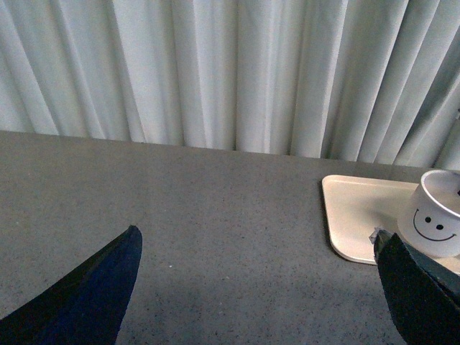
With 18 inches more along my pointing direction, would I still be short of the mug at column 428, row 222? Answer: no
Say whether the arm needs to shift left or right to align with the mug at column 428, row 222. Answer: right
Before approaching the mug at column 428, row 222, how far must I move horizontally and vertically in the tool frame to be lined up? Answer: right 9.8 inches, down 6.5 inches
